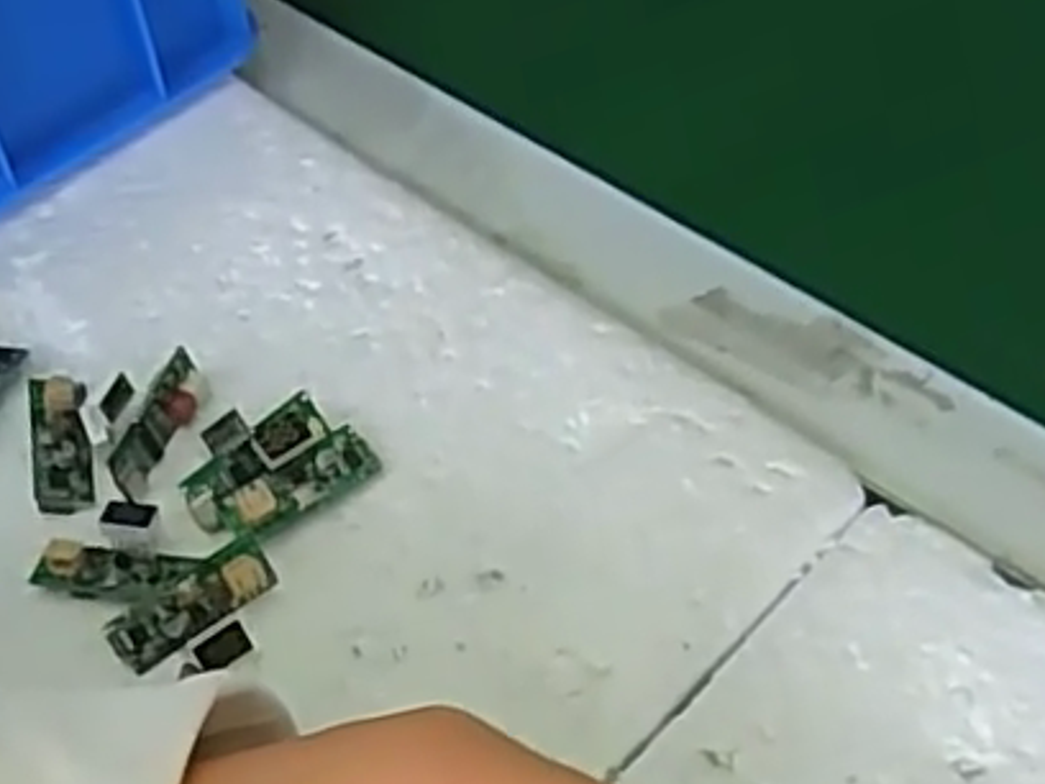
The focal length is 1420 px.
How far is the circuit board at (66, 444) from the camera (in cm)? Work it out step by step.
Edges: (57, 372), (65, 516)
True size ≈ 3.5 cm
Size in the image = √((65 - 57)² + (516 - 372)²) = 144 px
Depth = focal length · true size / size in the image = 1420 · 3.5 / 144 = 34.5 cm
